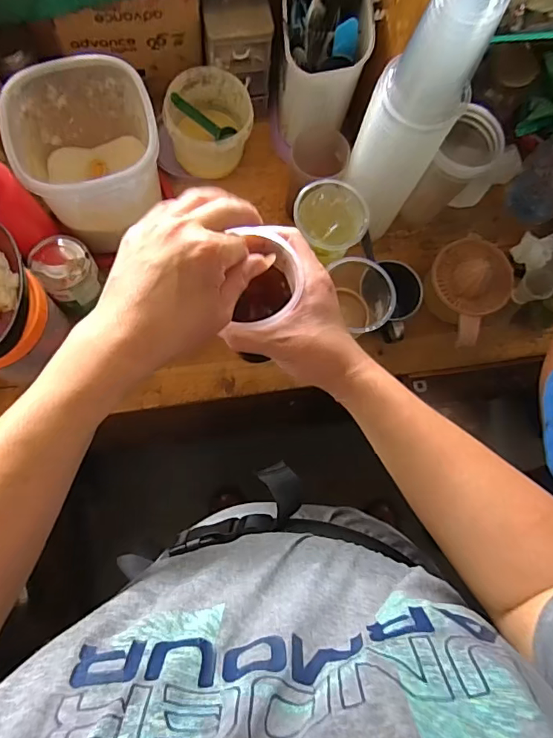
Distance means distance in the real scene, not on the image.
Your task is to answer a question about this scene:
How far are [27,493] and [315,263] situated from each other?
269mm

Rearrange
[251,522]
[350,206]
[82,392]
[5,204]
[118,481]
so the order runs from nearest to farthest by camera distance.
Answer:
1. [82,392]
2. [251,522]
3. [5,204]
4. [350,206]
5. [118,481]

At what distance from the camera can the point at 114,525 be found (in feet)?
4.935

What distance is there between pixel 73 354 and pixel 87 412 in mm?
38

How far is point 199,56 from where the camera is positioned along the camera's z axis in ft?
2.282

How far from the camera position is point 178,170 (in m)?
0.731

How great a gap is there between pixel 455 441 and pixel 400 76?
1.183 feet

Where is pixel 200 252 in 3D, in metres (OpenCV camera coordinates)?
(-0.048, -0.073, 0.304)

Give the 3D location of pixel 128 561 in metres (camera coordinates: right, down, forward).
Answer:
(-0.133, 0.172, 0.424)

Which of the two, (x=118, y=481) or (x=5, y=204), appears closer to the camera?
(x=5, y=204)

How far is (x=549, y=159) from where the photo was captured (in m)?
0.680

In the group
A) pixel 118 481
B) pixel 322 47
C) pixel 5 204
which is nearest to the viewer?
pixel 5 204

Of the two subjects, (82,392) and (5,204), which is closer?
(82,392)

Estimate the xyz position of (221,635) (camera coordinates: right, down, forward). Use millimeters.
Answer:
(-31, 146, 261)

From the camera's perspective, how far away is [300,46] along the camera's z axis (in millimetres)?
629

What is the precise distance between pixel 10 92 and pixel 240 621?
603 mm

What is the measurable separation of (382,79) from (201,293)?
0.359m

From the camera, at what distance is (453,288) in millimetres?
682

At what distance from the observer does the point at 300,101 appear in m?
0.662

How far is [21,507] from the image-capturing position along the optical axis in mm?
304

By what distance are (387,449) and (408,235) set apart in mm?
473

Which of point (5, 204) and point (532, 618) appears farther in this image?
point (5, 204)

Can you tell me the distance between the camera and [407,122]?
1.720 feet
